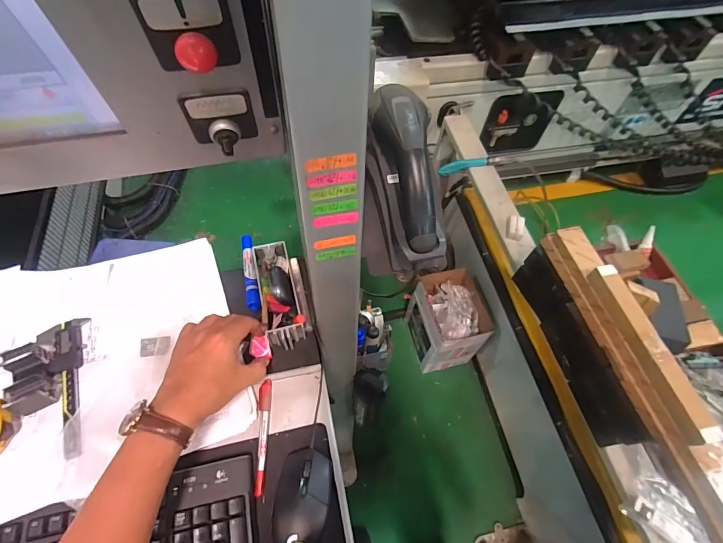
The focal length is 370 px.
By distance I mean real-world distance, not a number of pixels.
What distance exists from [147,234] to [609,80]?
7.410 feet

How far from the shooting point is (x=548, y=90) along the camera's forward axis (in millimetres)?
1531

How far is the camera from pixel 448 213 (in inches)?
64.74

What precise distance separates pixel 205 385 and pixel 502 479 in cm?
142.3

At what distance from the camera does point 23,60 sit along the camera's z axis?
0.269 meters

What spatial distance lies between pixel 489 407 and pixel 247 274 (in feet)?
4.374

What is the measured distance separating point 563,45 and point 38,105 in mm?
1615

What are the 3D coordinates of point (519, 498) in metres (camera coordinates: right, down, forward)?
(0.573, 0.825, 1.358)

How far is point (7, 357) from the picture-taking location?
0.453 m

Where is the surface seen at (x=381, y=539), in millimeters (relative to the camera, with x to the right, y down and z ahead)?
(68, 914, 1275)

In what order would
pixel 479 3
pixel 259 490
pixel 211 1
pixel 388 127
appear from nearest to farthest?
pixel 211 1, pixel 388 127, pixel 259 490, pixel 479 3

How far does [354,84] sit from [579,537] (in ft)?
4.488

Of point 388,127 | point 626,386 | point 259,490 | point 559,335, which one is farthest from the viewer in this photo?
point 559,335

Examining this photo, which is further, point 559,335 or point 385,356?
point 559,335

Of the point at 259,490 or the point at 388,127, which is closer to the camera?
the point at 388,127

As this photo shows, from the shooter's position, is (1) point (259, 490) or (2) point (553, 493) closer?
(1) point (259, 490)

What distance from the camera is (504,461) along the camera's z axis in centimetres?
146.3

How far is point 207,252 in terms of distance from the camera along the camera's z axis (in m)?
0.598

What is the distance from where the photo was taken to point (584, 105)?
5.406 feet

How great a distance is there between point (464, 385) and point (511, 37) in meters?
1.340

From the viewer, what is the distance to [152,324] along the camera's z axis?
53.0 centimetres

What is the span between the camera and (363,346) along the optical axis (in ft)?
2.322

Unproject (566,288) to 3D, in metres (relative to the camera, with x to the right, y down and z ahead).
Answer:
(0.451, 0.038, 0.822)
